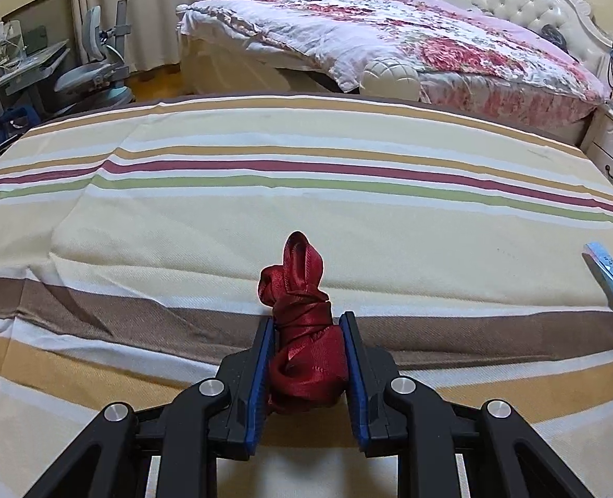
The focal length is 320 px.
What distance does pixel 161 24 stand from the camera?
1.835 metres

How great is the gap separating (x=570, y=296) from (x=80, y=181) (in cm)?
35.8

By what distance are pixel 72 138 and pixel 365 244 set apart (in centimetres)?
31.8

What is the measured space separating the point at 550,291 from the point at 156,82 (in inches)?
106.16

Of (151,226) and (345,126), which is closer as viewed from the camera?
(151,226)

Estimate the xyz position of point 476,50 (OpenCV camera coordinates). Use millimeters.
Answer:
(423, -491, 597)

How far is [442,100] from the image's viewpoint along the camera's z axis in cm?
51.5

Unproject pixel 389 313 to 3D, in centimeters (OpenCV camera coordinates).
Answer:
(3.9, 3.0, 14.3)

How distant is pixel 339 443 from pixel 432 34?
0.888 meters

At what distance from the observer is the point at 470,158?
0.241 m

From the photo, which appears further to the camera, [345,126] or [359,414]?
[345,126]

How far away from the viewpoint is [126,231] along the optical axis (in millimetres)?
170

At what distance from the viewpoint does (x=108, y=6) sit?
145.8 cm

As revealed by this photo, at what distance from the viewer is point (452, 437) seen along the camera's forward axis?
6.0 centimetres

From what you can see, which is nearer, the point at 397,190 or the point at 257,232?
the point at 257,232

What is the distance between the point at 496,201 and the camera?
204mm

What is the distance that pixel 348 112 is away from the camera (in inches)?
11.12

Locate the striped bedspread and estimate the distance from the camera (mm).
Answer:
[198, 221], 178 mm

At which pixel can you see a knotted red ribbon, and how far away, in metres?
(302, 340), 0.100 metres
